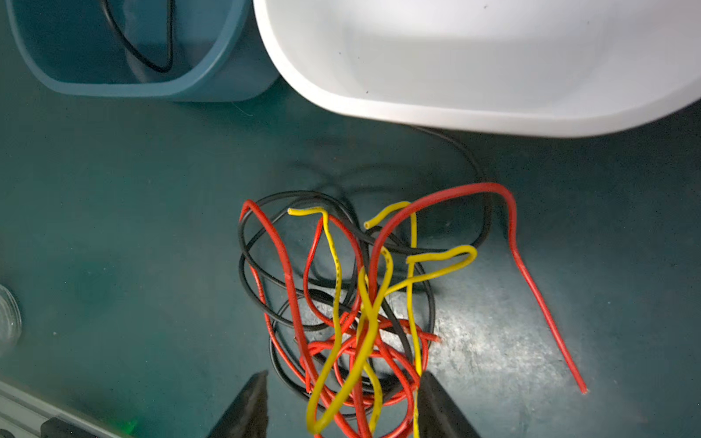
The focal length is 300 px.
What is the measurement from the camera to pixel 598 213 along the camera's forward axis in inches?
5.80

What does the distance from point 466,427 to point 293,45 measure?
0.448ft

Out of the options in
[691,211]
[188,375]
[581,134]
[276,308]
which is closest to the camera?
[581,134]

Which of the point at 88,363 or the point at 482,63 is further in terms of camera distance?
the point at 88,363

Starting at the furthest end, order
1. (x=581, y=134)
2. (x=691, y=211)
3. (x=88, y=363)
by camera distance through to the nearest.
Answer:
1. (x=88, y=363)
2. (x=691, y=211)
3. (x=581, y=134)

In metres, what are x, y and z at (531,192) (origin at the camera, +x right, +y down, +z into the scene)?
(0.092, -0.012, 0.155)

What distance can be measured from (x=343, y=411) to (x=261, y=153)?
0.572 feet

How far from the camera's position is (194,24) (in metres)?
0.200

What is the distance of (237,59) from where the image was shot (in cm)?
13.5

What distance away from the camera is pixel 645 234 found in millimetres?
143

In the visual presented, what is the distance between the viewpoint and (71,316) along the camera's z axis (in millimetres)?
288

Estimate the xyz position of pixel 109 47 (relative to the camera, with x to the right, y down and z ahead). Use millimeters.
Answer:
(-171, -113, 204)

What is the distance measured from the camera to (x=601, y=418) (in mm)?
157

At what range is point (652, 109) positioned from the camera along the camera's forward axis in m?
0.086

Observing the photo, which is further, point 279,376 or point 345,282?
point 279,376

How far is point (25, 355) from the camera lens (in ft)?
1.058

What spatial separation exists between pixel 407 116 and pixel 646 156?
0.393ft

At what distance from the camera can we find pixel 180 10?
203 millimetres

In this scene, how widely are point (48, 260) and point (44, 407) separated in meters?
0.164

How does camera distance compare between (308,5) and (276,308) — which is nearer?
(308,5)

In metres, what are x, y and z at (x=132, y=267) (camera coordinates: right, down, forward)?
(-0.190, 0.040, 0.252)

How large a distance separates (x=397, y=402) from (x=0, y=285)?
43.4cm

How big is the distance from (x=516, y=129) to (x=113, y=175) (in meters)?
0.296
